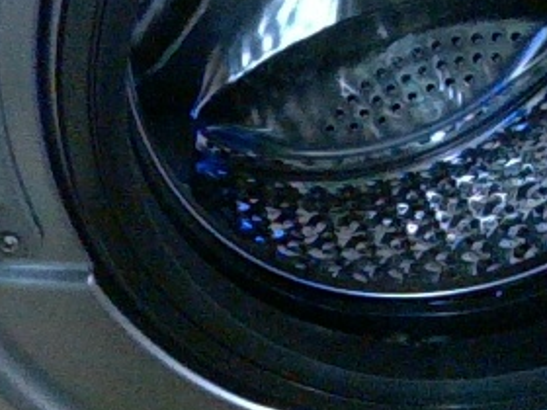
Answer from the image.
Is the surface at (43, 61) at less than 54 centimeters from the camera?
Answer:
Yes
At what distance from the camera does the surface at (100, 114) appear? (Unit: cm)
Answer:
31.6
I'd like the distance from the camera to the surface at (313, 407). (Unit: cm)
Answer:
42.2
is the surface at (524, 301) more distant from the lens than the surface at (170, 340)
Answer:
Yes
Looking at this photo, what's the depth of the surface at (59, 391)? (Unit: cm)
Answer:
38.4
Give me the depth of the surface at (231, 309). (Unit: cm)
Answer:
40.1
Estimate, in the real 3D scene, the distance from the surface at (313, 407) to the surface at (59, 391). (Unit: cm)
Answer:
13.6
